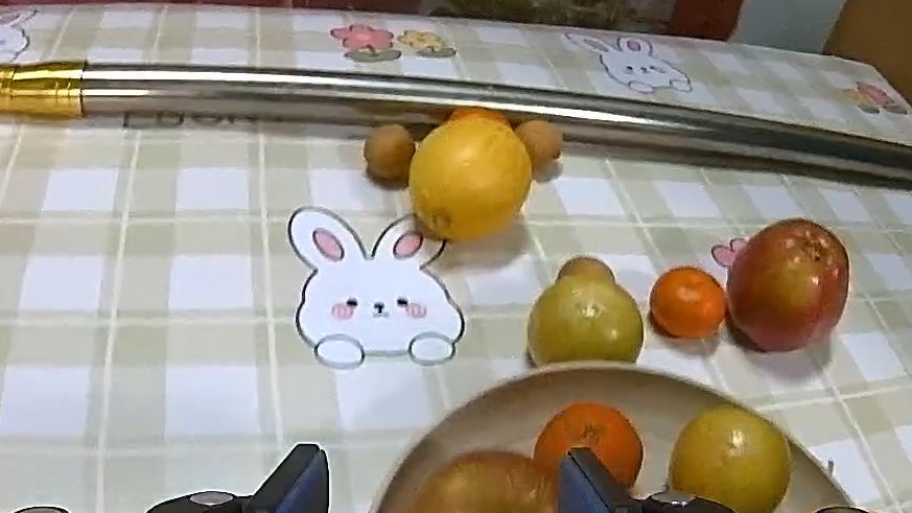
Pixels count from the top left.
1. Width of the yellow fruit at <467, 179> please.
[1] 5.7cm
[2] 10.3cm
1
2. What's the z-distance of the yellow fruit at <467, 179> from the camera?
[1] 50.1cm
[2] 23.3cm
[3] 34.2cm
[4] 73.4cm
3
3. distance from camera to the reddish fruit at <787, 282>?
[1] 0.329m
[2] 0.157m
1
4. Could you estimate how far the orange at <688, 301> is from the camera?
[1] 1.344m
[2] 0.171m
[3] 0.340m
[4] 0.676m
3
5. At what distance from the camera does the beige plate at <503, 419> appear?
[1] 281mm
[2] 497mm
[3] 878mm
1
